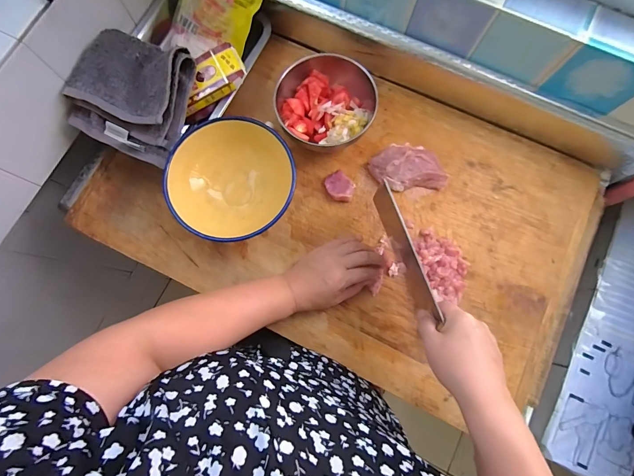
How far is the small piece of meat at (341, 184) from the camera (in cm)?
52.5
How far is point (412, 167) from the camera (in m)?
0.498
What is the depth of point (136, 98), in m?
0.458
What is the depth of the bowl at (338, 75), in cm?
53.1
